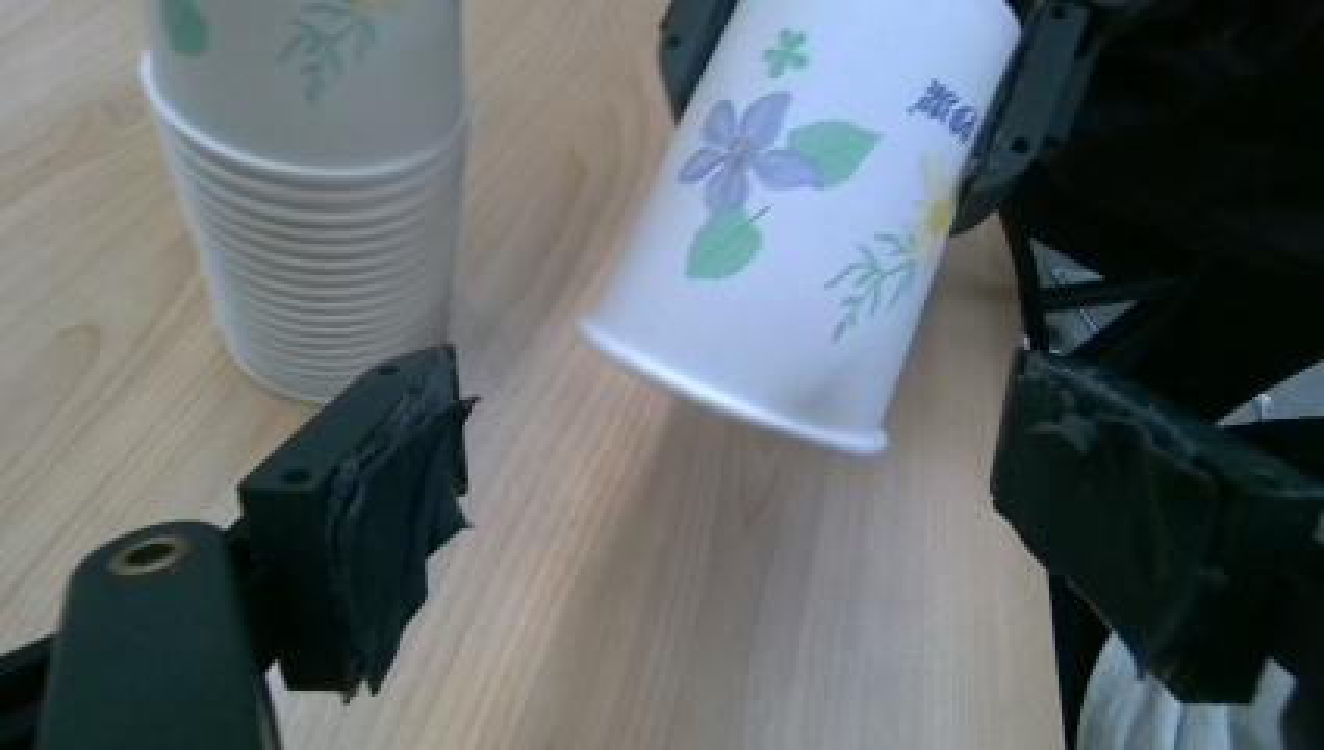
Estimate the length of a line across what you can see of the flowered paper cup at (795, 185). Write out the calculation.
Actual span ≈ 5.2 cm
Endpoints: (673, 145), (946, 235)
Span in the image = sqrt((946 - 673)^2 + (235 - 145)^2) = 287 px
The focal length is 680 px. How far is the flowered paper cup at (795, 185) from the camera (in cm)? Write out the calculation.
Distance from the camera = focal length * actual span / span in the image = 680 * 5.2 / 287 = 12.3 cm
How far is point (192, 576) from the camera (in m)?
0.061
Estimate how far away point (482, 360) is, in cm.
24.8
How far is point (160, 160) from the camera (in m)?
0.255
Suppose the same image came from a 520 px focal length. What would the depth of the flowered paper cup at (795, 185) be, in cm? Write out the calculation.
Distance from the camera = focal length * actual span / span in the image = 520 * 5.2 / 287 = 9.4 cm
